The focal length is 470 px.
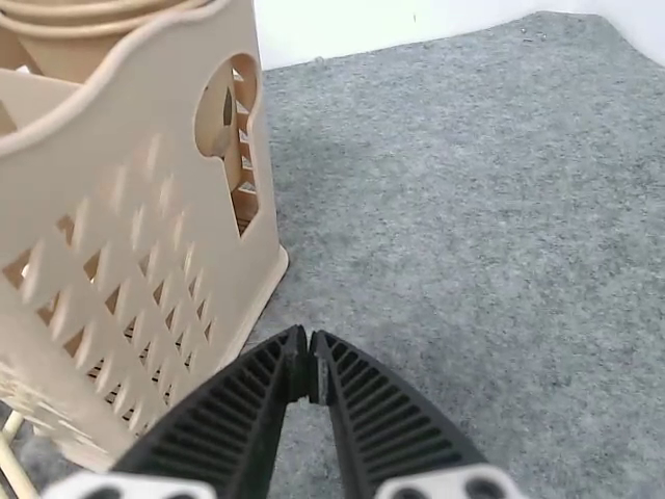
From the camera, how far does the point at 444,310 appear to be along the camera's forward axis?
25.3cm

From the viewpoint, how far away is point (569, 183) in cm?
32.6

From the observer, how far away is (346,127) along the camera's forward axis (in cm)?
38.0

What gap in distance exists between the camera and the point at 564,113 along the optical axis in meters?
0.387

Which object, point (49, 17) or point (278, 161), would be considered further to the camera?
point (278, 161)

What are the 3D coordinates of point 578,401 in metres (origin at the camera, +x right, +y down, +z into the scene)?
(0.108, 0.070, 0.216)

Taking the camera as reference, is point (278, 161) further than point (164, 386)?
Yes

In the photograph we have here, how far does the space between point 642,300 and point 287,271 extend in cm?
19.7

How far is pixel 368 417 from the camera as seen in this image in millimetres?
94

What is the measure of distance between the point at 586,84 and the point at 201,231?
38.8 centimetres

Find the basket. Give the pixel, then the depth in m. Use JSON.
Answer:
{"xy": [135, 209], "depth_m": 0.143}

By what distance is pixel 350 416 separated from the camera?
0.313 ft

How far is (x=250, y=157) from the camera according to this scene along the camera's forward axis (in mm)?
210

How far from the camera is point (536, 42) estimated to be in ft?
1.574

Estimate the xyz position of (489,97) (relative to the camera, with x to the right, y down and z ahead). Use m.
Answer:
(0.127, -0.133, 0.409)

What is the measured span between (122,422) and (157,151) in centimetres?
9.8

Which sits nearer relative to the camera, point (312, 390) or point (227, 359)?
point (312, 390)

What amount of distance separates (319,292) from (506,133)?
0.694 ft
